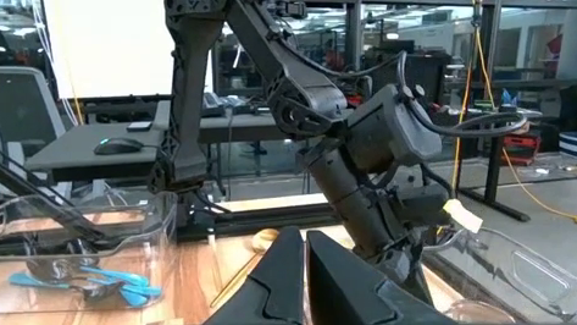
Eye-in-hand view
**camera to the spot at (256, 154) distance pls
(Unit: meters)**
Roughly 3.657 meters.

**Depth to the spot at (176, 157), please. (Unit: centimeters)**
62.3 centimeters or so.

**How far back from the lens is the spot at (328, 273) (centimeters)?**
Around 7.9 centimeters.

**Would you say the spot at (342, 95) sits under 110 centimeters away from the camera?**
Yes.

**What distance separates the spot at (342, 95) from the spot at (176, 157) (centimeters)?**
approx 30.0 centimeters

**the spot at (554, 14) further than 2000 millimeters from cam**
Yes.

